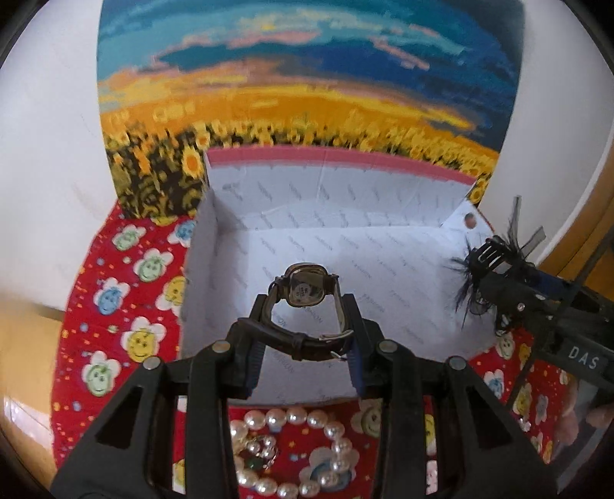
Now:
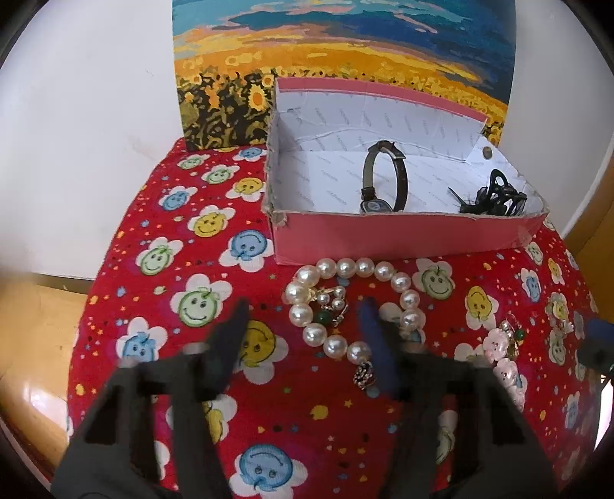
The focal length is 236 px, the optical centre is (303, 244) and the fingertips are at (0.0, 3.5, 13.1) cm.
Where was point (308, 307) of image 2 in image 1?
[238, 459]
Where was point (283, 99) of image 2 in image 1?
[217, 174]
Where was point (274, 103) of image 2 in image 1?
[206, 179]
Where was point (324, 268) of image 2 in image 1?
[252, 423]
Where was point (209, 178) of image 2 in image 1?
[141, 271]
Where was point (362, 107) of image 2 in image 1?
[318, 179]
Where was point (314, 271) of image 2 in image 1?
[241, 427]
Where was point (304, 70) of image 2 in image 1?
[247, 124]
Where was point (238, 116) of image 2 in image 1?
[172, 183]
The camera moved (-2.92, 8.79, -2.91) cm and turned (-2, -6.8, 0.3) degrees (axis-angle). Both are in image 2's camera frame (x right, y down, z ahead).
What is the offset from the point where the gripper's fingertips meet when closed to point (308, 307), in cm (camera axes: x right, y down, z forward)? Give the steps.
Match in image 1: (238, 459)
Lens distortion: too large to triangulate
Estimated depth ≈ 12.8 cm
Right of the camera = (x - centre x) × depth / focal length = (308 - 303) × 12.8 / 236 = 0.3 cm
Down from the camera = (y - centre y) × depth / focal length = (307 - 244) × 12.8 / 236 = 3.4 cm
From the fingertips = (right, down, depth) - fingertips = (0.3, 3.4, 12.8) - (0.0, 3.5, 13.1) = (0.3, -0.1, -0.3) cm
Between the fingers? yes
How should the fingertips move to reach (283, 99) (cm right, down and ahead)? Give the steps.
Match in image 1: (217, 174)
Lens distortion: too large to triangulate
Estimated depth ≈ 20.8 cm
Right of the camera ≈ -2.0 cm
Down from the camera ≈ -14.9 cm
From the fingertips = (right, down, depth) - fingertips = (-2.0, -14.9, 20.8) - (0.0, 3.5, 13.1) = (-2.0, -18.4, 7.7) cm
Between the fingers? no
